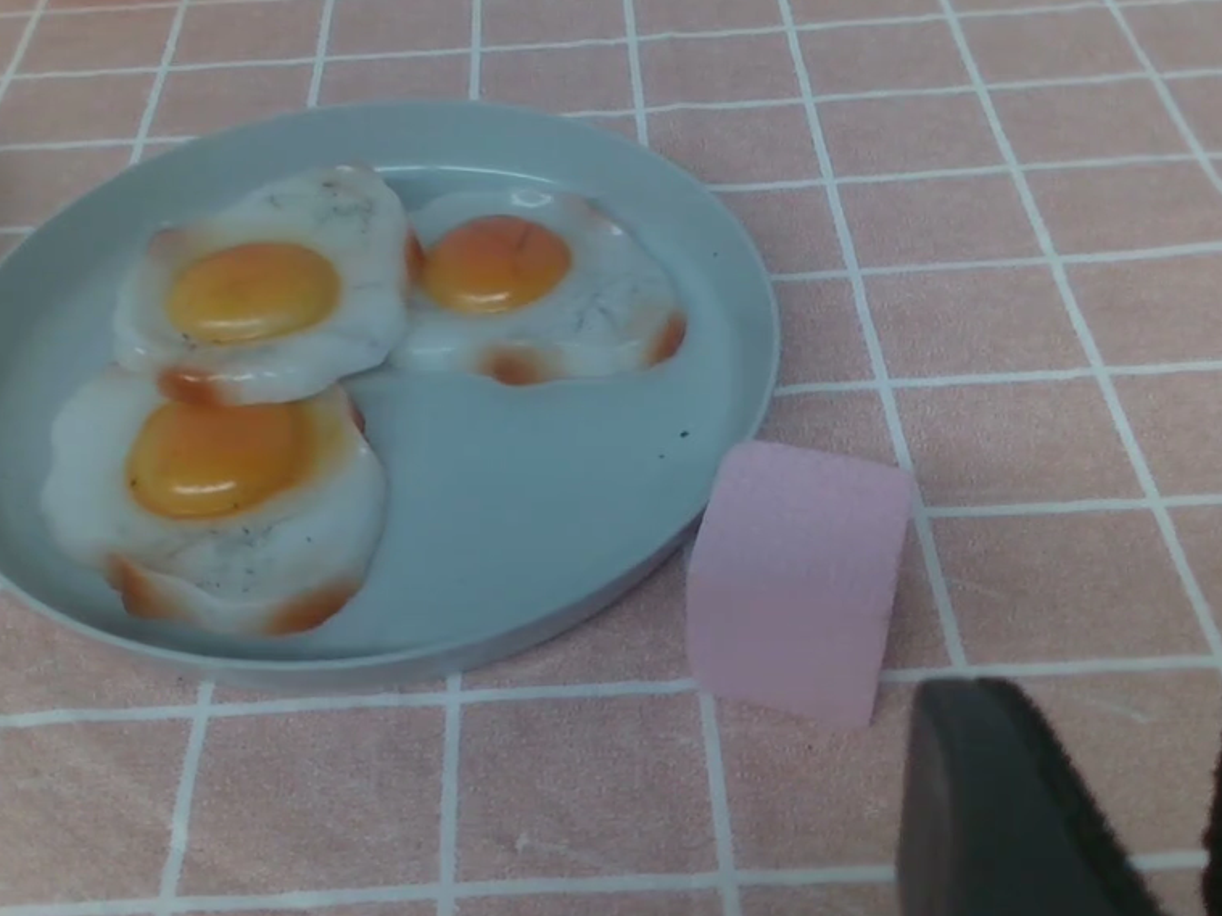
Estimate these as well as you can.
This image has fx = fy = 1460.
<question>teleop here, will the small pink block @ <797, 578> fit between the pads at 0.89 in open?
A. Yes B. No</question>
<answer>B. No</answer>
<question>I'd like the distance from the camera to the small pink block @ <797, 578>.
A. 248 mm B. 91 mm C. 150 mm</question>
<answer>A. 248 mm</answer>
